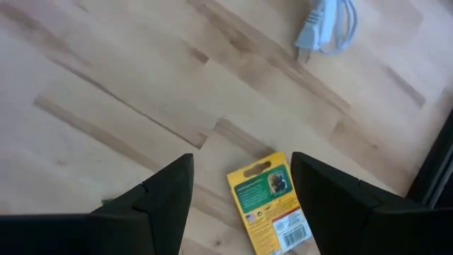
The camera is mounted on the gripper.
| wrist cam up-down from the tool axis to the flat yellow-and-green crayon box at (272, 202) (cm) | 11.3 down |
| forward gap from the jaw tips along the gripper's pointing direction to the flat yellow-and-green crayon box (cm) | 11.7 |
| the flat yellow-and-green crayon box sideways distance from gripper (cm) | 4.1 right |
